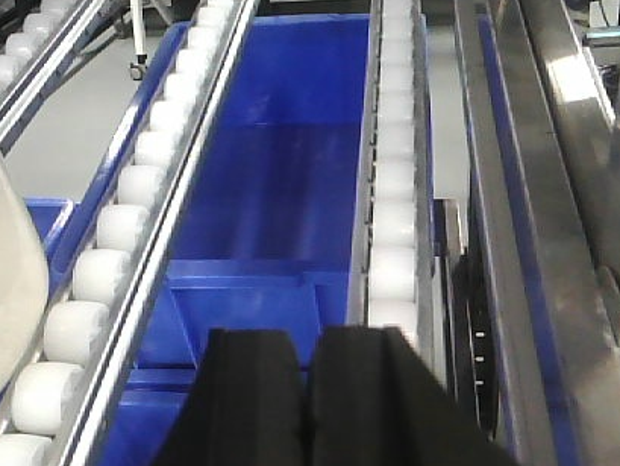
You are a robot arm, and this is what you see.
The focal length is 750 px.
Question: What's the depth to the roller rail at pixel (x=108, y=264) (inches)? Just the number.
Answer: 14.8

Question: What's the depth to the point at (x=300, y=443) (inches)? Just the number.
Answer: 3.6

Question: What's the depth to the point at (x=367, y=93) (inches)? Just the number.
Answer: 19.4

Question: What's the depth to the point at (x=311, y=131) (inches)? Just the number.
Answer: 41.7

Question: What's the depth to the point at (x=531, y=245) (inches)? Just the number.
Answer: 13.0

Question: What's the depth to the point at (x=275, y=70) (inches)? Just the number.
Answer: 40.4

